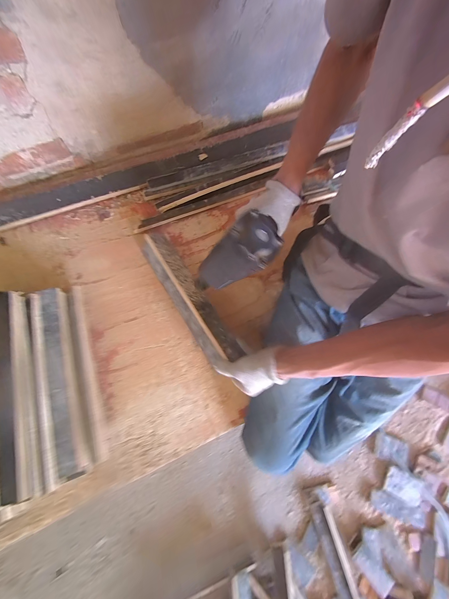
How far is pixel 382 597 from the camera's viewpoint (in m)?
0.92

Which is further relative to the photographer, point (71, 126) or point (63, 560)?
point (63, 560)

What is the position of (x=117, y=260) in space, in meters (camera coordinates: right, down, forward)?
(-0.275, -0.100, 0.581)

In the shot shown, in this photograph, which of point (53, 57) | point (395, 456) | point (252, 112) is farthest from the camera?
point (395, 456)

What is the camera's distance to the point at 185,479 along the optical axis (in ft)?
3.32

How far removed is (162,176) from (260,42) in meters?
0.44

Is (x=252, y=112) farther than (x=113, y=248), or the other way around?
(x=252, y=112)

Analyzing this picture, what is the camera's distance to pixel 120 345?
53.0 cm

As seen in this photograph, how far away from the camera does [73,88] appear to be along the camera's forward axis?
1.635 ft

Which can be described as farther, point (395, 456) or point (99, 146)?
point (395, 456)

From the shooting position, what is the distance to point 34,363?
446mm

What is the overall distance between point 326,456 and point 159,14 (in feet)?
3.57

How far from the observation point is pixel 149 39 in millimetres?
484

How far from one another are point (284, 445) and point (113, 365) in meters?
0.41

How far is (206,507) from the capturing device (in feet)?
3.24

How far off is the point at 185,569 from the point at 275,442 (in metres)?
0.96

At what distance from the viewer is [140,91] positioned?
0.55 meters

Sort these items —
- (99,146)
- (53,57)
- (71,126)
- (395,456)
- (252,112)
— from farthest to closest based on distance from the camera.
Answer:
(395,456), (252,112), (99,146), (71,126), (53,57)

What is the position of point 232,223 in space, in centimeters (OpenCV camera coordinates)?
(2.1, -21.7, 64.3)

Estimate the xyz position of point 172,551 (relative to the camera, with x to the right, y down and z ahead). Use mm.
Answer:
(-214, 1034, 926)

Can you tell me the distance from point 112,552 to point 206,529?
0.38 m

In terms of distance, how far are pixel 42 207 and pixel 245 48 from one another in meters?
0.68

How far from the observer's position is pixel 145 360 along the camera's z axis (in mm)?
526
